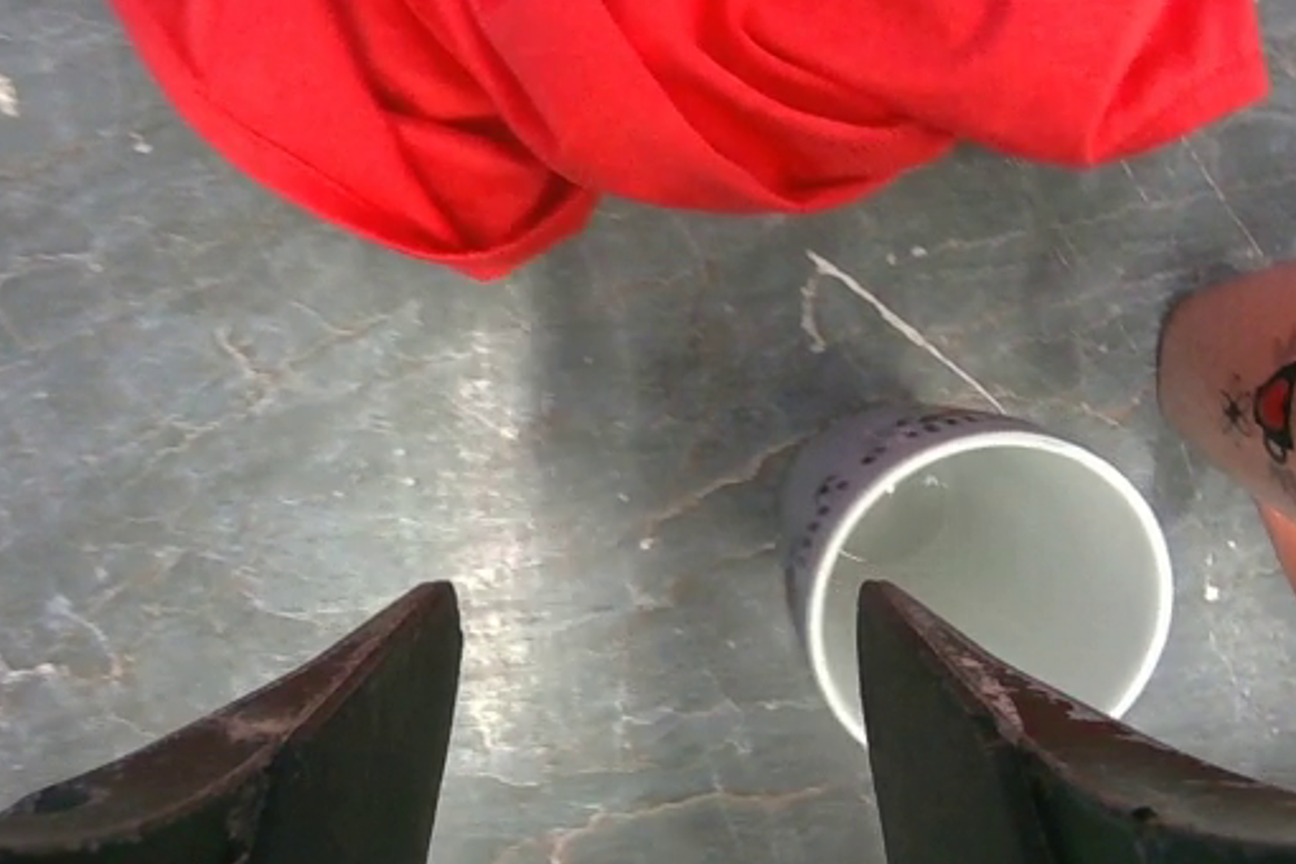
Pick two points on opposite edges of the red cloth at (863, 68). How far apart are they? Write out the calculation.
Real span ≈ 25.5 cm
Opposite edges: (151, 68), (1264, 68)
Apparent span = 1264 − 151 = 1113 px
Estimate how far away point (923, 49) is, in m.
0.20
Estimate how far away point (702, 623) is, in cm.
27.2
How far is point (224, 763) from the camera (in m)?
0.08
